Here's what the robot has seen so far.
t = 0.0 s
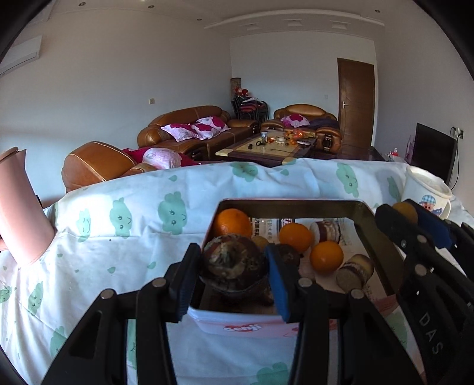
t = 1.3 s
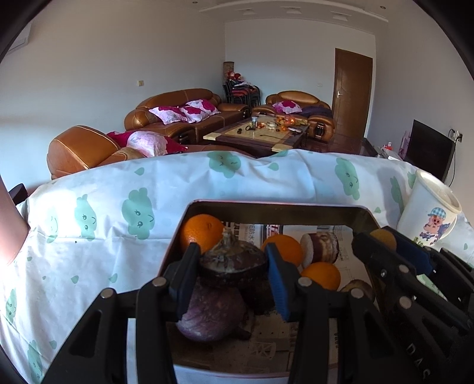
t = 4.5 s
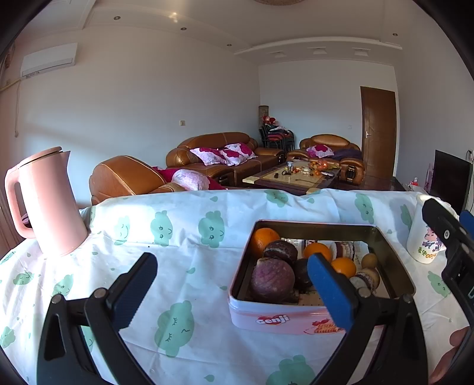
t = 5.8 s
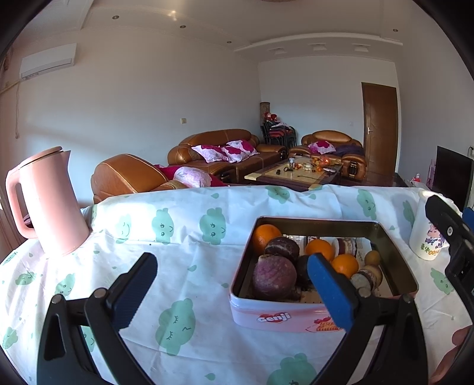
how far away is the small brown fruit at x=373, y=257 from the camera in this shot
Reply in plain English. Looks like 177 mm.
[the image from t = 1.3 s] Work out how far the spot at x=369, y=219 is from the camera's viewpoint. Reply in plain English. Its depth is about 157 mm.
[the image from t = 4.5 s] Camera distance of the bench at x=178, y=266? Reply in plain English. Roughly 243 mm from the viewpoint.
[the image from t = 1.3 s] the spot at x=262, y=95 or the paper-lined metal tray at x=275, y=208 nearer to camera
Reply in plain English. The paper-lined metal tray at x=275, y=208 is closer to the camera.
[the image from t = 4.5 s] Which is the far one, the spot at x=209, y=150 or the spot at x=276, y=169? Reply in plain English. I think the spot at x=209, y=150.
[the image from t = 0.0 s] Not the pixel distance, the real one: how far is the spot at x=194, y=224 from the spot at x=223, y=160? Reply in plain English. Just about 1478 mm.
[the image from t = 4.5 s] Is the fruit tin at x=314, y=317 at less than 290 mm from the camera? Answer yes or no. Yes.
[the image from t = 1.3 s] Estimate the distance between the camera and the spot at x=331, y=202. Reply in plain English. It's about 207 mm away.
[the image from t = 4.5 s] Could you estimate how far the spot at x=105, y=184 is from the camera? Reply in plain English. I'd say 1196 mm.
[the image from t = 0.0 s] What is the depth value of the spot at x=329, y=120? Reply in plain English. Roughly 2881 mm.
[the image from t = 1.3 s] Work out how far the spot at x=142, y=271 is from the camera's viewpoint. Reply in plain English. Roughly 159 mm.
